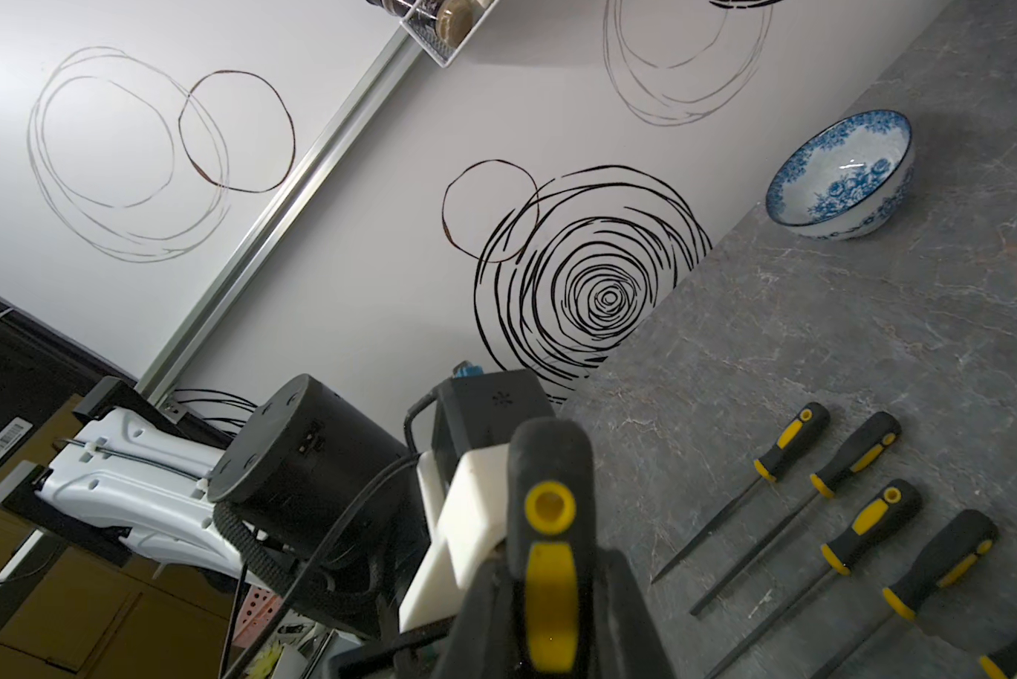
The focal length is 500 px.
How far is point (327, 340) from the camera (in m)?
0.63
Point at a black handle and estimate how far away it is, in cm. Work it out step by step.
Pixel: (878, 433)
Endpoints: (817, 489), (894, 418)
Size in the image = √((894 - 817)² + (489 - 418)²) = 105 px
Physical size ≈ 6.1 cm
Distance from the camera = focal length × physical size / size in the image = 500 × 6.1 / 105 = 29.0 cm
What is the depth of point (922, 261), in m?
0.37
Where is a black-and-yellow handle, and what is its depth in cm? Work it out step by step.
Pixel: (962, 542)
Endpoints: (894, 609), (988, 517)
Size in the image = √((988 - 894)² + (609 - 517)²) = 132 px
Physical size ≈ 6.1 cm
Distance from the camera = focal length × physical size / size in the image = 500 × 6.1 / 132 = 23.1 cm
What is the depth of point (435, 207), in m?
0.59
